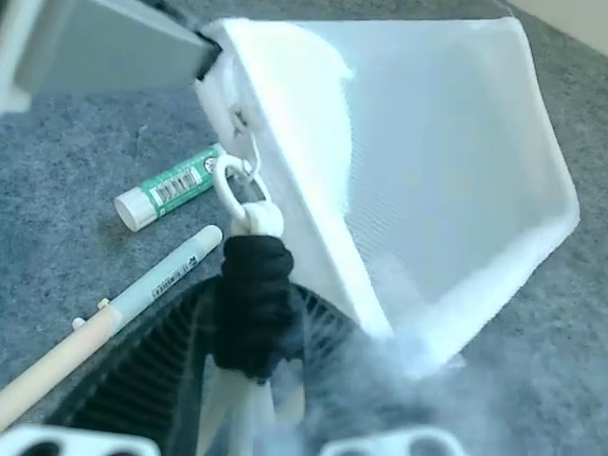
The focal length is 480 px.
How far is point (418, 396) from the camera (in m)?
0.09
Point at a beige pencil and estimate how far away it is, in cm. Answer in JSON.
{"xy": [24, 382], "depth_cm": 18.1}
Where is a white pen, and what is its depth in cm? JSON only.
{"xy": [158, 275], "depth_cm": 22.7}
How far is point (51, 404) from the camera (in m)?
0.19
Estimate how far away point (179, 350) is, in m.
0.10
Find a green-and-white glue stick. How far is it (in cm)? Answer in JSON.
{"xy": [175, 189], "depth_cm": 25.6}
